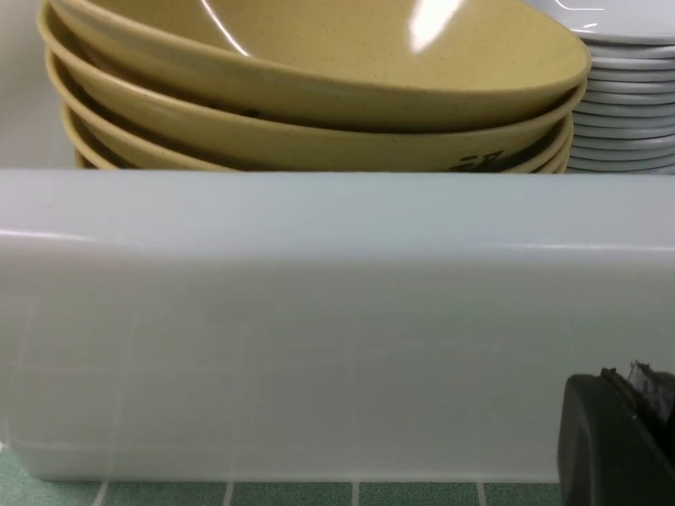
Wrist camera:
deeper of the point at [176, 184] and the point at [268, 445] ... The point at [268, 445].
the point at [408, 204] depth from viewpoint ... 0.142 m.
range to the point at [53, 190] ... 0.149 m.
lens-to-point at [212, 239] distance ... 0.138 m.
